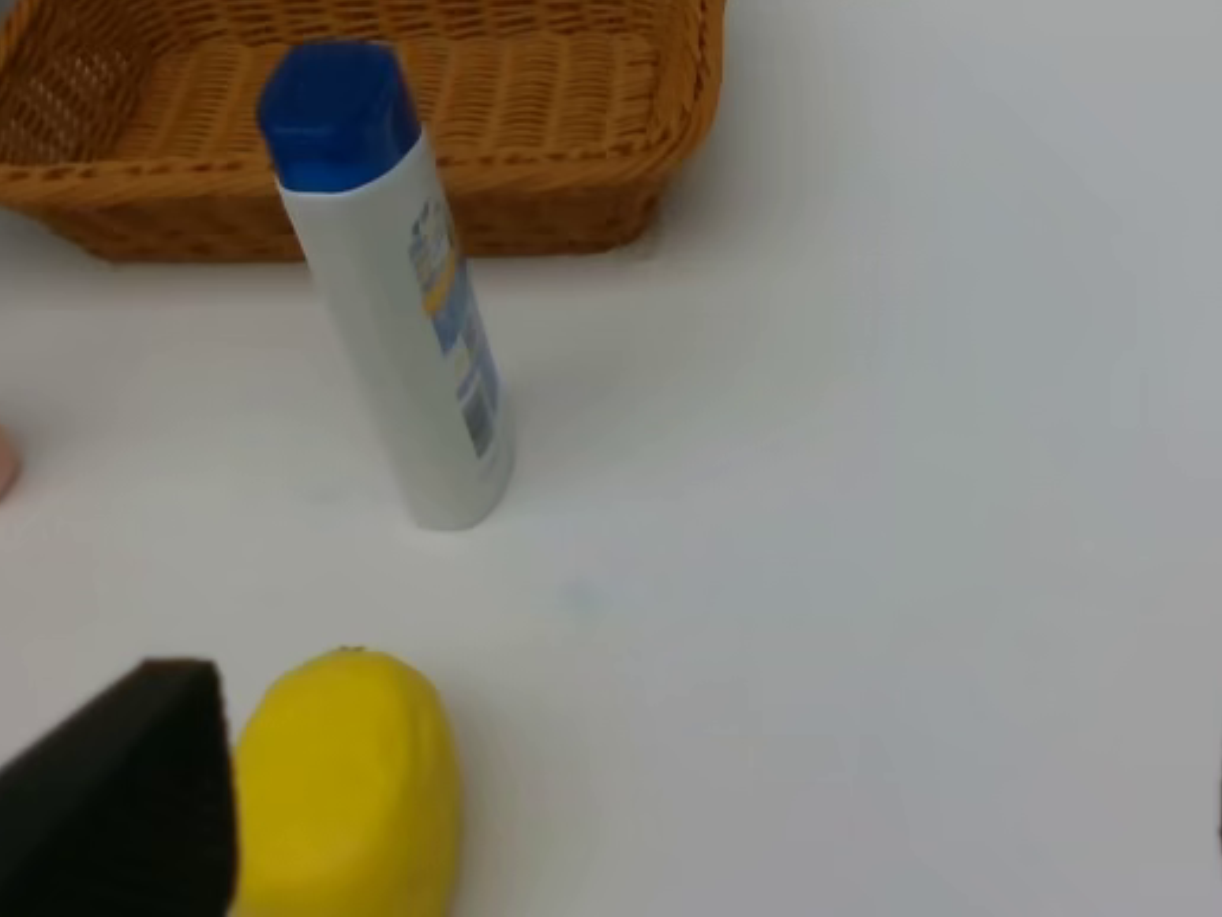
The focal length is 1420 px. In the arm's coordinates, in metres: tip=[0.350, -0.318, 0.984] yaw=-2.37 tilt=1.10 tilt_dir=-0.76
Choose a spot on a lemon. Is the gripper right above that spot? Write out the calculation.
Lemon: pixel (351, 792)
Spot straight below the gripper: below the picture
Gap right in the picture ~ -0.104 m
Gap up in the picture ~ 0.095 m
Picture right, in the arm's axes = (cos(yaw), sin(yaw)) = (cos(-2.37), sin(-2.37)) = (-0.717, -0.697)
Picture up, in the arm's axes = (-sin(yaw), cos(yaw)) = (0.697, -0.717)
Move = gap right * picture right + gap up * picture up = -0.104 * (-0.717, -0.697) + 0.095 * (0.697, -0.717) = (0.141, 0.004) m
Target = tip + move = (0.350, -0.318) + (0.141, 0.004) = (0.491, -0.314) m
Length of the move = sqrt(0.141**2 + 0.004**2) = 0.141 m
Lined up (within 0.02 m)? 0.141 >= 0.02, so no
